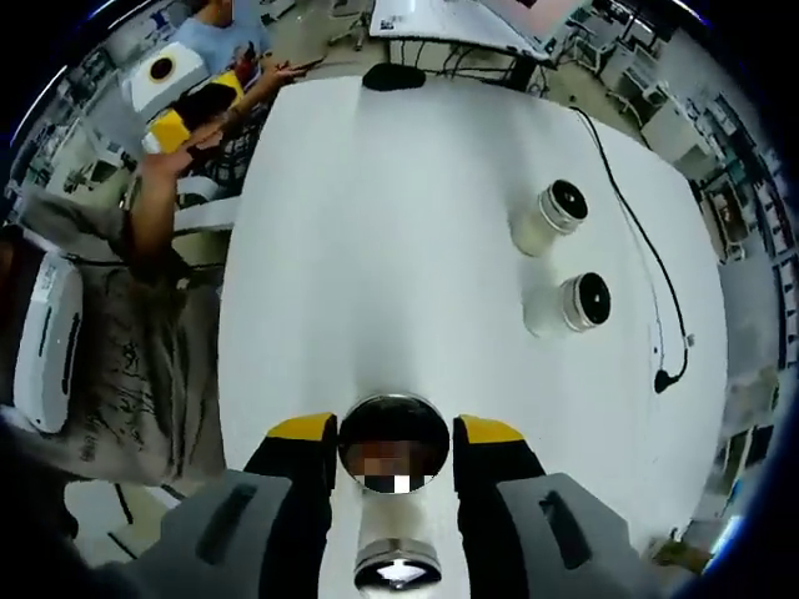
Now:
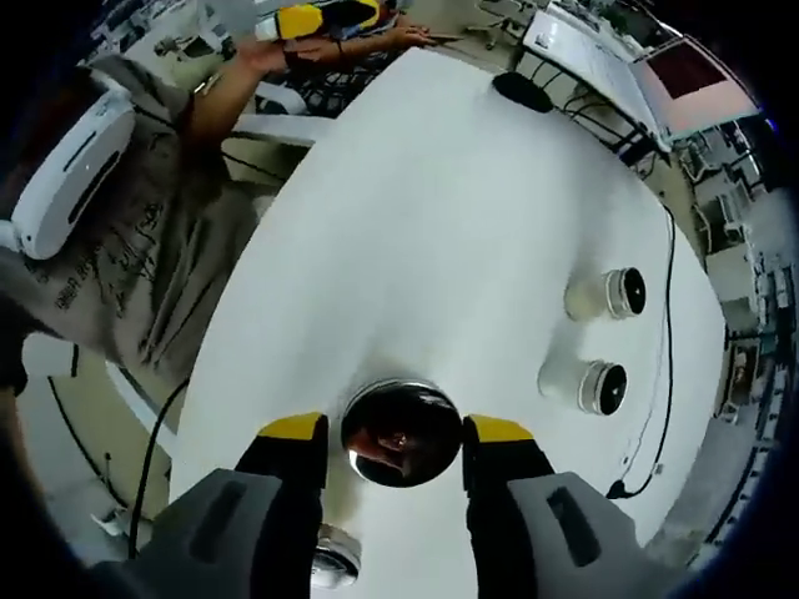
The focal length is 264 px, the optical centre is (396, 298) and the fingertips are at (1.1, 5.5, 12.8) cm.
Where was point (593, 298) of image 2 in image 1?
[541, 226]
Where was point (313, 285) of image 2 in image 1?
[290, 343]
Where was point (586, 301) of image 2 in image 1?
[535, 232]
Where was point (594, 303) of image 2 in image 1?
[544, 230]
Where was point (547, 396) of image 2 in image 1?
[538, 334]
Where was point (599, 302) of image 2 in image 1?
[545, 227]
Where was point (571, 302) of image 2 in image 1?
[521, 241]
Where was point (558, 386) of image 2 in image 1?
[544, 321]
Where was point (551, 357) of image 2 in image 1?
[527, 297]
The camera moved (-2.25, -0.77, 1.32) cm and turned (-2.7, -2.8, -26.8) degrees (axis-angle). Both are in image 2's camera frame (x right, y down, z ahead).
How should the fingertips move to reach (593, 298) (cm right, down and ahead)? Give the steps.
In image 1: (541, 226)
Lens distortion: too large to triangulate
Depth by eye ≈ 20.2 cm
Right of the camera ≈ 19.0 cm
Down from the camera ≈ 0.1 cm
From the fingertips = (right, down, depth) - fingertips = (19.0, 0.1, 20.2) - (1.1, 5.5, 12.8) = (17.9, -5.4, 7.4) cm
Is that point where the fingertips would close? no
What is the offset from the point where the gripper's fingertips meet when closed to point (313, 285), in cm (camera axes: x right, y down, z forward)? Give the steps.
In image 1: (290, 343)
Lens distortion: too large to triangulate
Depth by eye ≈ 23.0 cm
Right of the camera ≈ -7.4 cm
Down from the camera ≈ -1.2 cm
From the fingertips = (right, down, depth) - fingertips = (-7.4, -1.2, 23.0) - (1.1, 5.5, 12.8) = (-8.5, -6.7, 10.2) cm
Is that point where the fingertips would close? no
